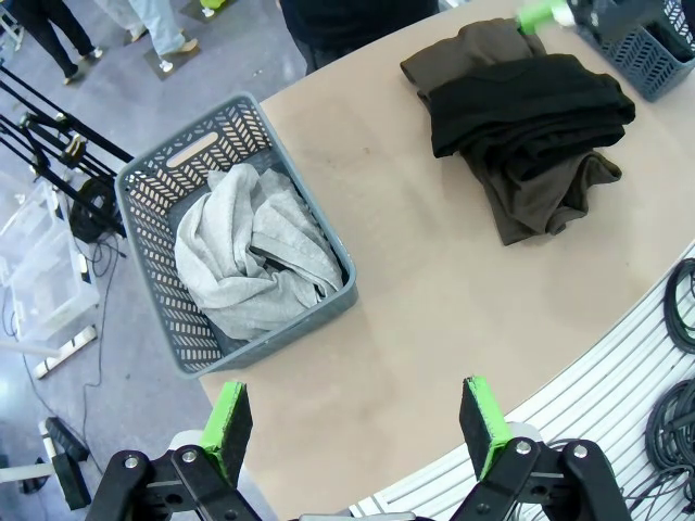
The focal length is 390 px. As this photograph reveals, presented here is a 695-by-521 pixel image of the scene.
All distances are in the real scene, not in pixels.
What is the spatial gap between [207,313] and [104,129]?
2.022m

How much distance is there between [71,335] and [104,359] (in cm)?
27.5

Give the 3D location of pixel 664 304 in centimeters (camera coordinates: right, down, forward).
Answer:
(59.8, 7.8, 56.3)

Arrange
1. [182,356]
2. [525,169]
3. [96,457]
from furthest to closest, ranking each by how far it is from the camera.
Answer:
[96,457]
[525,169]
[182,356]

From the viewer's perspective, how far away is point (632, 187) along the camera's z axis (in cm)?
48.9

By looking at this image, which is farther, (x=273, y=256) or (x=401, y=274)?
(x=401, y=274)

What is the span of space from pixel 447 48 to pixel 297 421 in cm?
57.4

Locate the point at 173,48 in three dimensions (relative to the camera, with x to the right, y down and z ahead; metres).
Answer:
(-0.951, -1.179, 1.780)

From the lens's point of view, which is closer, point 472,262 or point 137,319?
point 472,262

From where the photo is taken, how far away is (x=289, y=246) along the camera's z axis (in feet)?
1.534

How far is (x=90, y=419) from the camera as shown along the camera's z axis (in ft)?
4.771

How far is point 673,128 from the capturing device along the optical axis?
0.500 m

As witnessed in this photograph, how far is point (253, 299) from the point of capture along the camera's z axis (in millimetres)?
447

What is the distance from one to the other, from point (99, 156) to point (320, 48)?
1.662 meters

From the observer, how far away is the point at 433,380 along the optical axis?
471 millimetres

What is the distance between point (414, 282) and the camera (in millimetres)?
506

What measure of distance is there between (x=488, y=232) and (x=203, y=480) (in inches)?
19.31

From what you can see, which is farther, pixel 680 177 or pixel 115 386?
pixel 115 386

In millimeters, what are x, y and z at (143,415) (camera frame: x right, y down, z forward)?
(-861, 646, 1428)

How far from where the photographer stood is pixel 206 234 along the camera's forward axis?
454 mm

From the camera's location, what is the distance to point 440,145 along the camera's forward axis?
487mm

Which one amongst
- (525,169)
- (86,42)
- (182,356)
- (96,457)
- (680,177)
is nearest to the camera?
(182,356)

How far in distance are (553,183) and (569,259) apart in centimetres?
11.6
